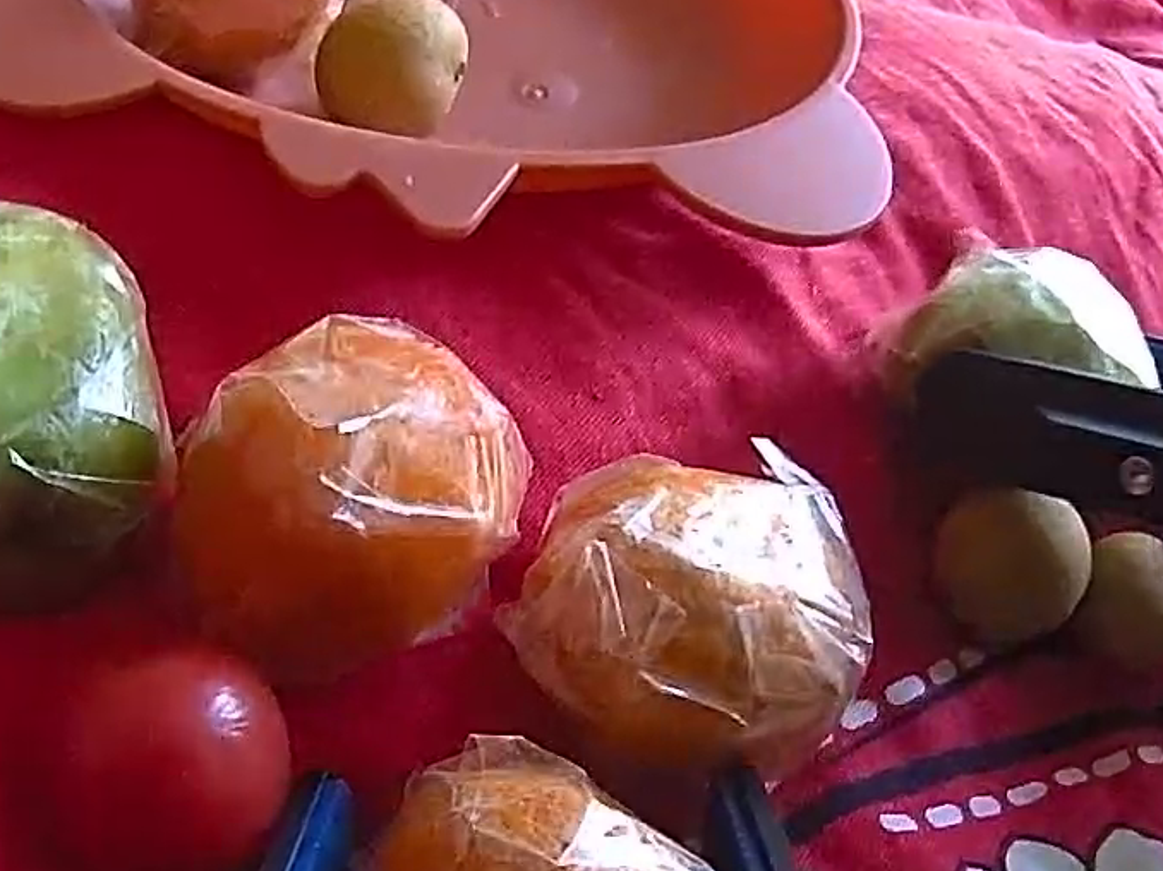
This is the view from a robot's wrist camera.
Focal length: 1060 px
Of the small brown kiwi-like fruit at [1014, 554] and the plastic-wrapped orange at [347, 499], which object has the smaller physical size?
the small brown kiwi-like fruit
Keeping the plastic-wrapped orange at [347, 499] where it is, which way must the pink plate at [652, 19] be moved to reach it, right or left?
left
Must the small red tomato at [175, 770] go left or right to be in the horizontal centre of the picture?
right
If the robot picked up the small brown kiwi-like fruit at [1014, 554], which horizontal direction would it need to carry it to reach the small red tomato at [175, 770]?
left
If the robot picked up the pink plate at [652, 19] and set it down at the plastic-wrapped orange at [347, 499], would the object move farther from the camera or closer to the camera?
closer
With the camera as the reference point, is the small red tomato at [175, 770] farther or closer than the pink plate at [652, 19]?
closer
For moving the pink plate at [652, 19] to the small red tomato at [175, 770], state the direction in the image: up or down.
down
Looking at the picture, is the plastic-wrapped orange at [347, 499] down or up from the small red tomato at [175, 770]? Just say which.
up
